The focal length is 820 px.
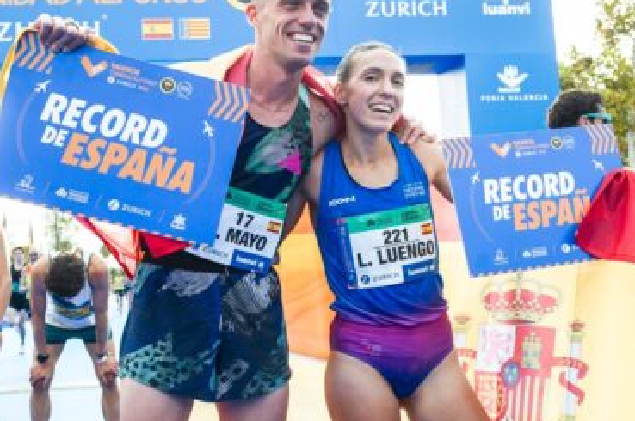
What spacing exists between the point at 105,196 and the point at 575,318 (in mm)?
2003

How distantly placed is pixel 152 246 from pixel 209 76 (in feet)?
2.04

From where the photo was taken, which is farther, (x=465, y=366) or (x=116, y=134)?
(x=465, y=366)

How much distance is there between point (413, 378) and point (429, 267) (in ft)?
1.23

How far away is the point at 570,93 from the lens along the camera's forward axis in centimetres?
350

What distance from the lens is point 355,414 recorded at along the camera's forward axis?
2.63 meters

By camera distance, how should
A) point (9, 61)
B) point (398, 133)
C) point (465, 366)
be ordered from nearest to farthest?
1. point (9, 61)
2. point (398, 133)
3. point (465, 366)

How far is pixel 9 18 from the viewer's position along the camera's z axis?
27.9 feet

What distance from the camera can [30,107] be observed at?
243 centimetres

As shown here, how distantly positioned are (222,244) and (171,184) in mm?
251

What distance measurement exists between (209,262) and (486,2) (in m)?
7.63

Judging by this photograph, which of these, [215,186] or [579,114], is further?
[579,114]

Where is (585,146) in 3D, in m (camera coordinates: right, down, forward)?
(1.01, -0.24, 3.19)

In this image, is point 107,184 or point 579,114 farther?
point 579,114

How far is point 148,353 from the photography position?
2446 millimetres

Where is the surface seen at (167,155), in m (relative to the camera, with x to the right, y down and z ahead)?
(-0.46, -0.17, 2.46)

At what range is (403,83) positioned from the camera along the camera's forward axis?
110 inches

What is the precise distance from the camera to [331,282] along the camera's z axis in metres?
2.81

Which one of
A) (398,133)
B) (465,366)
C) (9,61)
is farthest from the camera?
(465,366)

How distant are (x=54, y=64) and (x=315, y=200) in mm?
973

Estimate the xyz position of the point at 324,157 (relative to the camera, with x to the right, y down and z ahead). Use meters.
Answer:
(0.02, -0.18, 2.83)

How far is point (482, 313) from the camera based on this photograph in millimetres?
3613

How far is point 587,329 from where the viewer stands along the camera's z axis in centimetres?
337
